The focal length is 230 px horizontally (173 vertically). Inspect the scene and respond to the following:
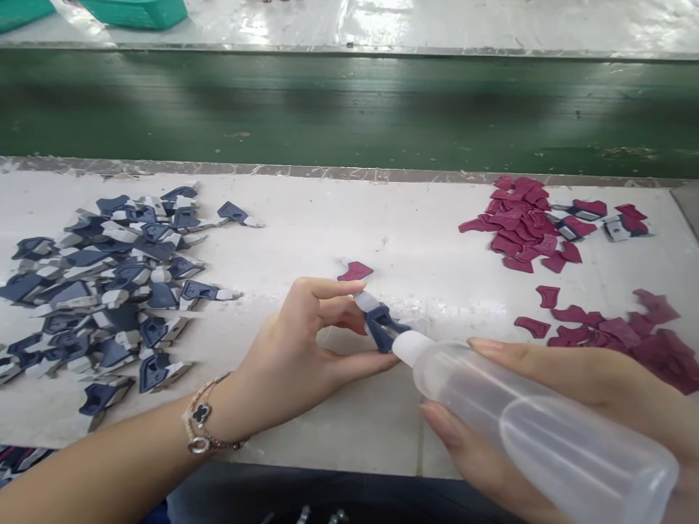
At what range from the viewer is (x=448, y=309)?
0.253 m

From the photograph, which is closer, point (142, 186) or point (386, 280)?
point (386, 280)

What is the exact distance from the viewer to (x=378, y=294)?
10.24 inches

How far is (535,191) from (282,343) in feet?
1.228

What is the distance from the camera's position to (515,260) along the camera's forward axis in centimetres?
26.9

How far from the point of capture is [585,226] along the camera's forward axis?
0.266 m

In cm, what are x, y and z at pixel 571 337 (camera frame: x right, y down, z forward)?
(23.0, 10.4, 24.2)

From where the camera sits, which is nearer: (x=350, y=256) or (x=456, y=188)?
(x=350, y=256)

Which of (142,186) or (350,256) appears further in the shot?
(142,186)

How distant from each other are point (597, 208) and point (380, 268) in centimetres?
28.5

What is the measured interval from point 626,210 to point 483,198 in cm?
18.2

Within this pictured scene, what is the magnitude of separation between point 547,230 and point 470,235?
9.2 centimetres

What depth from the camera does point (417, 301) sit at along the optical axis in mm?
257

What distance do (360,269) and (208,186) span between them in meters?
0.268

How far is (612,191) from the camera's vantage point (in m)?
0.306

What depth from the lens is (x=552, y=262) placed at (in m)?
0.270

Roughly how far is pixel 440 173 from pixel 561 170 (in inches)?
7.10

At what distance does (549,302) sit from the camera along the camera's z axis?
0.255m

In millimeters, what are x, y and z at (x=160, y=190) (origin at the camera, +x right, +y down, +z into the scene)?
(-264, -132, 311)

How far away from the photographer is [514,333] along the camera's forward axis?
24.2cm

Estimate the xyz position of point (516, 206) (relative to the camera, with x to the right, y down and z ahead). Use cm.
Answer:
(21.3, -9.4, 29.0)
